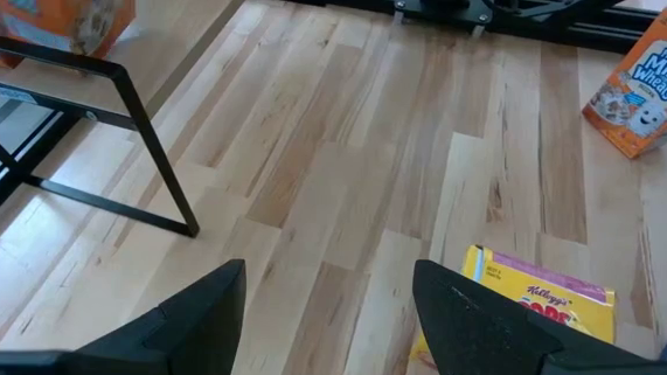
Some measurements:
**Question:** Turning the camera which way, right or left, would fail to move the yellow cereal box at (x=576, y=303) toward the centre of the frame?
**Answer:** Left

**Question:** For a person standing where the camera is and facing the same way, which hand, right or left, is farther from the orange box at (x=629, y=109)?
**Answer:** Left

